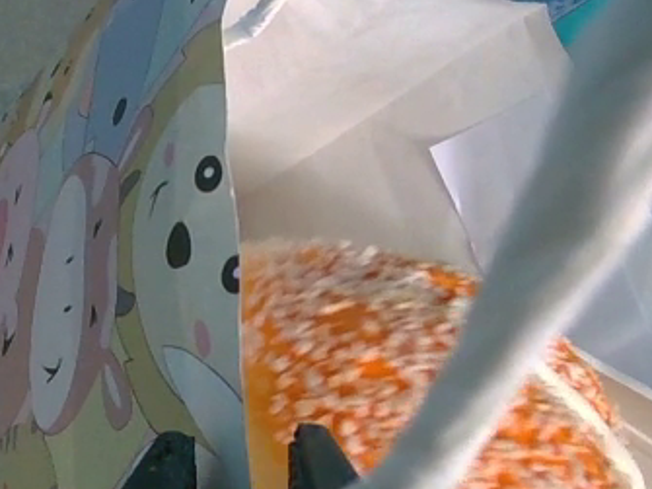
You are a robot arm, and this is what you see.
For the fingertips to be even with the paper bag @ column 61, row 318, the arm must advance 5.4 centimetres.
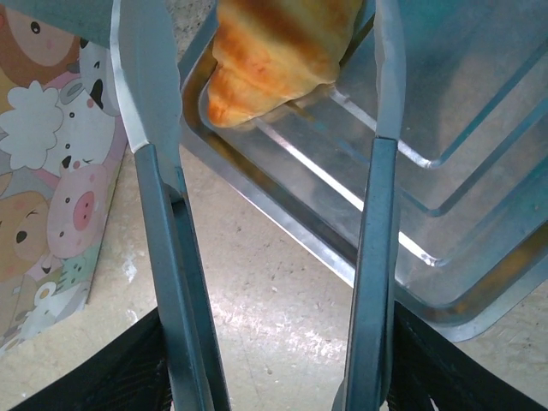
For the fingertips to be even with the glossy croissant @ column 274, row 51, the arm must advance 11.9 centimetres.
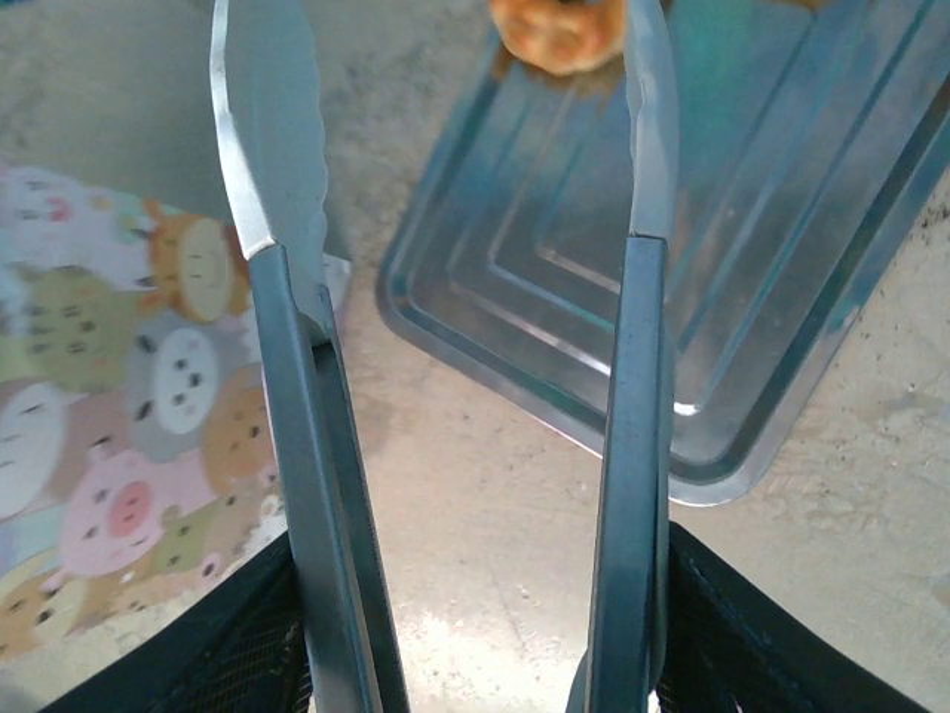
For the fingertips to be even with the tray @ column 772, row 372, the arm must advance 19.3 centimetres.
